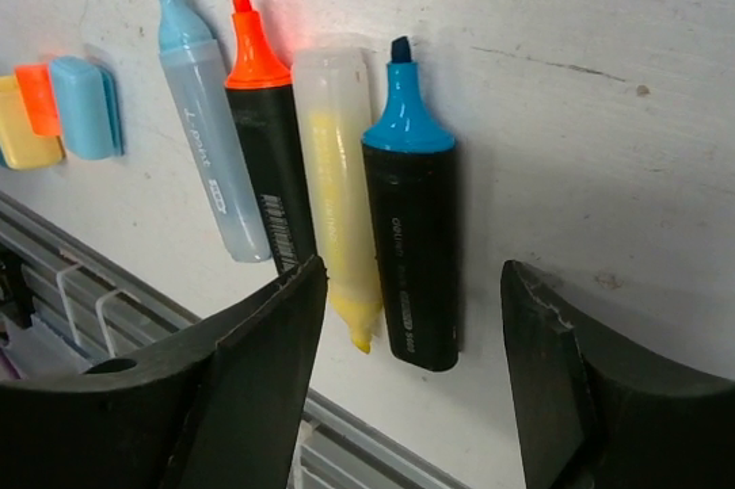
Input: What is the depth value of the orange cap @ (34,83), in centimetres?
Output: roughly 23.7 cm
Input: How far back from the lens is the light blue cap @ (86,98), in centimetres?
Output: roughly 21.4 cm
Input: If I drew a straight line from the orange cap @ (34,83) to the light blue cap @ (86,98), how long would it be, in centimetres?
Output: roughly 4.7 cm
